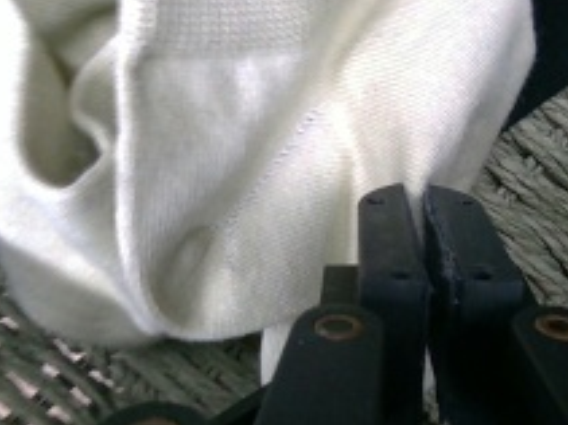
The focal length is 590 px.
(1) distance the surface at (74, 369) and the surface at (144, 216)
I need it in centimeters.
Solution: Best guess: 7.9 centimetres.
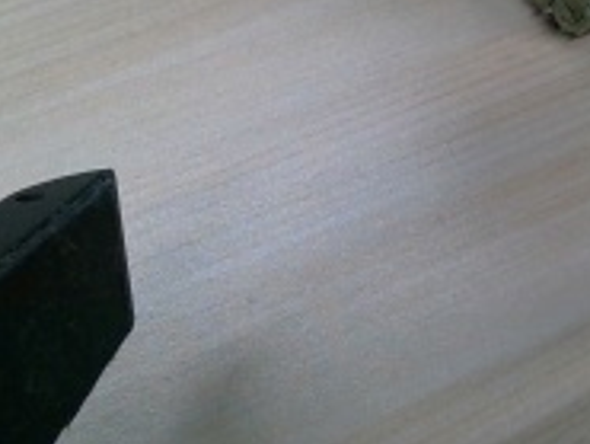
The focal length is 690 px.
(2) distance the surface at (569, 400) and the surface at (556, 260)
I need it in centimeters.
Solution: Best guess: 2.5 centimetres.
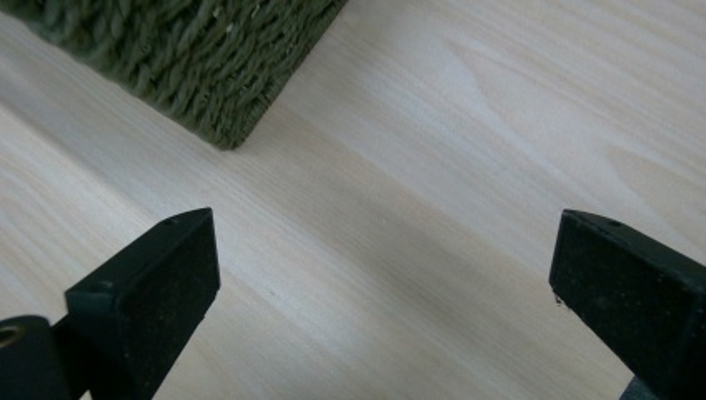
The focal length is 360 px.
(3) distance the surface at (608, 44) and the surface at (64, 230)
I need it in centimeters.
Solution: Best guess: 28.0 centimetres.
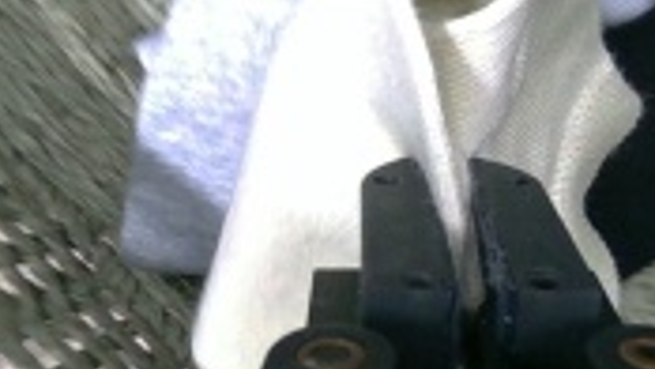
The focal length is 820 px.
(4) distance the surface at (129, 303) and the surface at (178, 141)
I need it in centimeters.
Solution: Best guess: 5.1 centimetres.
